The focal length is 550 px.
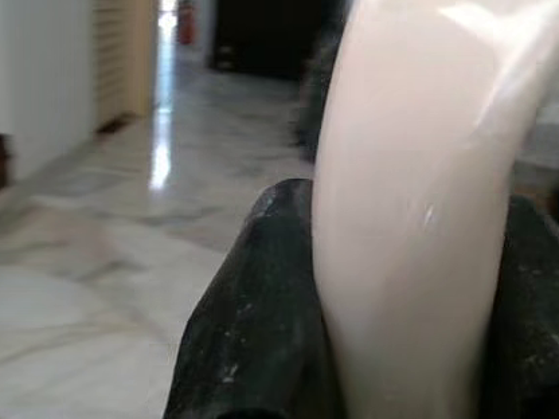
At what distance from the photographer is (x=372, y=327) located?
0.059 metres

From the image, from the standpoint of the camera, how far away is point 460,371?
6.1 cm

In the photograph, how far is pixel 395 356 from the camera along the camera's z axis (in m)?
0.060

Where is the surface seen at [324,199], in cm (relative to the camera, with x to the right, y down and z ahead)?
(0.5, -0.1, 6.0)

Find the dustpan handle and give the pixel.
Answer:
[442, 161]

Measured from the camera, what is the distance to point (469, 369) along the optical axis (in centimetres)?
6.1

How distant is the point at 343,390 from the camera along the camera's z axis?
63 mm

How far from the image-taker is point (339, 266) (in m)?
0.059

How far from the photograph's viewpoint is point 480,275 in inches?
2.19

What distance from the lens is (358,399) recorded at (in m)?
0.063
